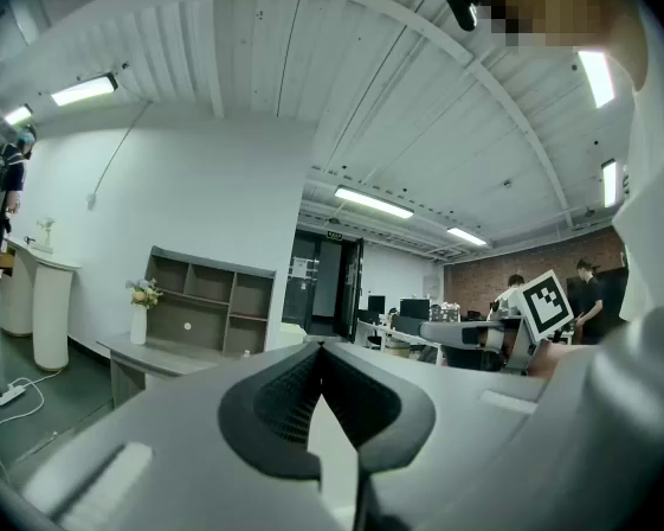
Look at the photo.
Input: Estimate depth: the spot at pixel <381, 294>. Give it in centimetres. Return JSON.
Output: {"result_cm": 415.6}
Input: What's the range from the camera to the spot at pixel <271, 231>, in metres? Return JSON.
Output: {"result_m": 1.242}
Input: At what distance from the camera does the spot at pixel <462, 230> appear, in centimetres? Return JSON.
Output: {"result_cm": 267.8}
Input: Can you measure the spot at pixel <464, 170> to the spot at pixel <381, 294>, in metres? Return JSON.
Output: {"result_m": 3.036}
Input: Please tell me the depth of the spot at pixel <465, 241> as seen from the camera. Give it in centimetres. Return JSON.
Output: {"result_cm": 375.1}
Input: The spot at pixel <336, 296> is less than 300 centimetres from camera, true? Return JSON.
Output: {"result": false}
